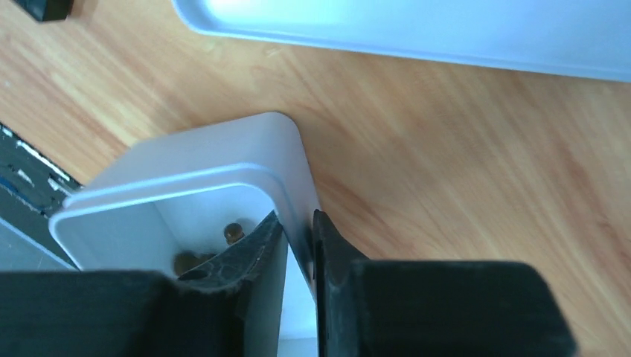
distance, fingertips to the white tray at pixel (548,36):
12 cm.
